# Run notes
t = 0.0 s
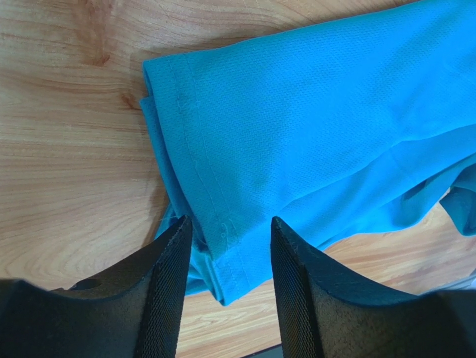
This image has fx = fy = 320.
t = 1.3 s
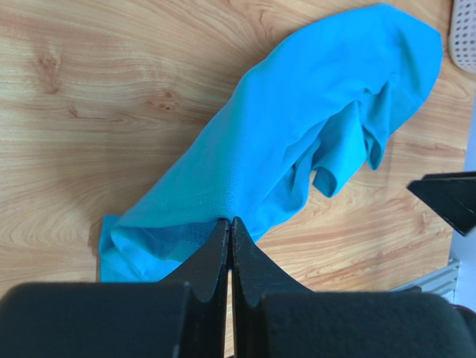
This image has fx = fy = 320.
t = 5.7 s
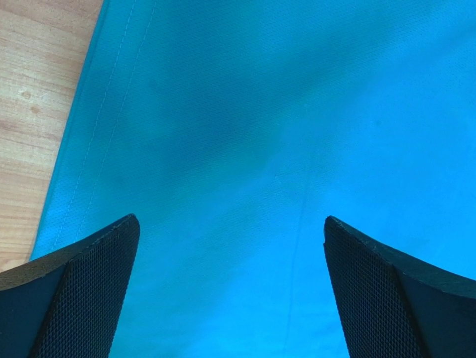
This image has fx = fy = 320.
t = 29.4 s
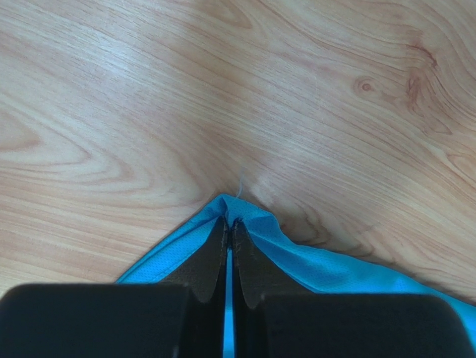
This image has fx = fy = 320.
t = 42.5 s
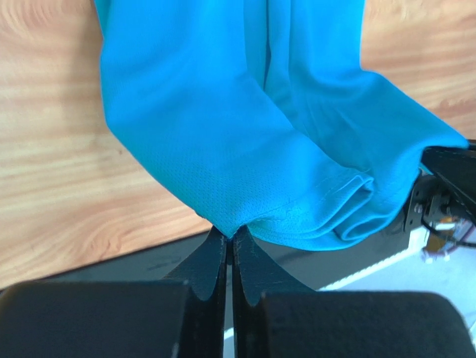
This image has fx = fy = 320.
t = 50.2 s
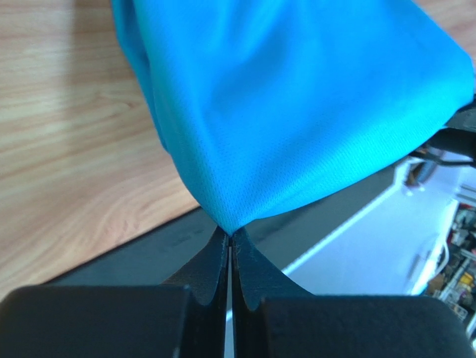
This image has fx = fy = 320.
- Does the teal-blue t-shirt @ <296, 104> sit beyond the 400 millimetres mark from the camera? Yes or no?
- no
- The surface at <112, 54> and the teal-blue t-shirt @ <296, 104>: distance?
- 93 millimetres
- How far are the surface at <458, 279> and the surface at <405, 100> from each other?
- 5509 millimetres
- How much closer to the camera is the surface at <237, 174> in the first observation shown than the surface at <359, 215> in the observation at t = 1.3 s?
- 327 millimetres
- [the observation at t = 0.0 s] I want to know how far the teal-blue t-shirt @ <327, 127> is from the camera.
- 172 millimetres
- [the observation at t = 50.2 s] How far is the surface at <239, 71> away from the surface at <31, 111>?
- 95 millimetres
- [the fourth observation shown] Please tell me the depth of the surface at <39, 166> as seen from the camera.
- 127 millimetres
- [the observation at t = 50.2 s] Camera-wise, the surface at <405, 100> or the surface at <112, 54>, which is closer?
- the surface at <112, 54>
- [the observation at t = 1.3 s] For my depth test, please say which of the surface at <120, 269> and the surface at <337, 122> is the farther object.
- the surface at <337, 122>
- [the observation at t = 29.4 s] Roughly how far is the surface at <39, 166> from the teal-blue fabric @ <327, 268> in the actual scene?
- 143 millimetres
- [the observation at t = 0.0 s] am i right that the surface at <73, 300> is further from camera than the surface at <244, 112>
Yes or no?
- no
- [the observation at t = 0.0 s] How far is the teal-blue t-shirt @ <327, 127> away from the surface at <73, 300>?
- 154 millimetres
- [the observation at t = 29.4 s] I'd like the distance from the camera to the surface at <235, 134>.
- 127 millimetres
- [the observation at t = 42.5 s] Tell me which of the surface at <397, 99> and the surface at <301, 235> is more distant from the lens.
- the surface at <397, 99>
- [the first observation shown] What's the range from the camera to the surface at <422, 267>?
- 478 millimetres
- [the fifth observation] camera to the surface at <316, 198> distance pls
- 155 millimetres
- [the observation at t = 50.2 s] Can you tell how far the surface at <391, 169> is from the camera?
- 430 millimetres
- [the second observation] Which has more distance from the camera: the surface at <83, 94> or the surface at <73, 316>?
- the surface at <83, 94>
